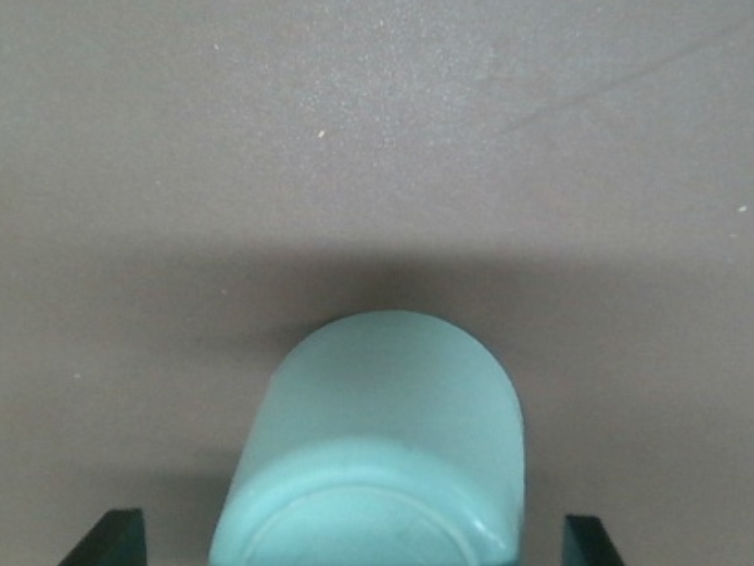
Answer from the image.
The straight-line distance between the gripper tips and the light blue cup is 45 mm.
